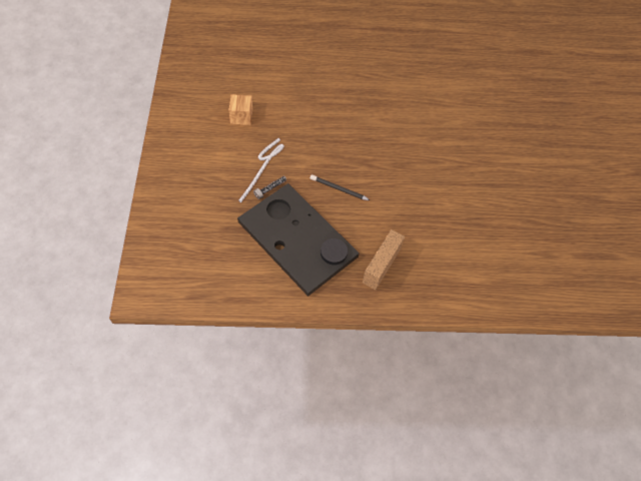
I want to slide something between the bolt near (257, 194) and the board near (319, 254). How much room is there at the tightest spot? 0.4 in
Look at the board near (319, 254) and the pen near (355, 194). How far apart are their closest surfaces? 1.9 in
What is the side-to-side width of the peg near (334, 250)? 2.0 in
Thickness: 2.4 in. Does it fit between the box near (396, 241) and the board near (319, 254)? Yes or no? No
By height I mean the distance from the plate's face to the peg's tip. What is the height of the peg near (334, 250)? 0.5 in
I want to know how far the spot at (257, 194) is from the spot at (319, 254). 7.2 in
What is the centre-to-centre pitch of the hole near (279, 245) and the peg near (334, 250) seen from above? 4.2 in
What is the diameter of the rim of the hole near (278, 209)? 1.9 in
